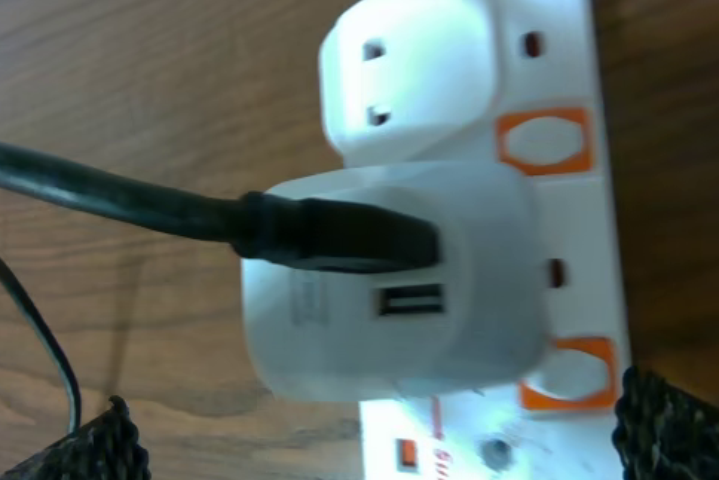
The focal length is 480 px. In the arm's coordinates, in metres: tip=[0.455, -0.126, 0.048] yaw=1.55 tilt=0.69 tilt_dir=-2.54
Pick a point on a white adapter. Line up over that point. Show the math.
White adapter: at (397, 300)
Going straight down, the gripper lands at: (415, 411)
Error right in the image ≈ 0.008 m (measured parallel to the ground, though from here the point appears left of the landing spot)
Error up in the image ≈ 0.026 m
Image right, in the arm's axes = (cos(yaw), sin(yaw)) = (cos(1.55), sin(1.55)) = (0.021, 1.000)
Image up, in the arm's axes = (-sin(yaw), cos(yaw)) = (-1.000, 0.021)
Move = error right × image right + error up × image up = 0.008 × (0.021, 1.000) + 0.026 × (-1.000, 0.021) = (-0.026, 0.009) m
Target = tip + move = (0.455, -0.126) + (-0.026, 0.009) = (0.429, -0.117) m
Length of the move = √((-0.026)² + 0.009²) = 0.028 m
Lined up before moving (within 0.02 m)? 0.028 ≥ 0.02, so no
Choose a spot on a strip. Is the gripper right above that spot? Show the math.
Strip: at (382, 473)
Going straight down, the gripper lands at: (415, 411)
Error right in the image ≈ -0.011 m
Error up in the image ≈ -0.017 m
Image right, in the arm's axes = (cos(yaw), sin(yaw)) = (cos(1.55), sin(1.55)) = (0.021, 1.000)
Image up, in the arm's axes = (-sin(yaw), cos(yaw)) = (-1.000, 0.021)
Move = error right × image right + error up × image up = -0.011 × (0.021, 1.000) + (-0.017) × (-1.000, 0.021) = (0.017, -0.011) m
Target = tip + move = (0.455, -0.126) + (0.017, -0.011) = (0.472, -0.137) m
Length of the move = √(0.017² + (-0.011)²) = 0.02025 m
Lined up (within 0.02 m)? 0.02025 ≥ 0.02, so no
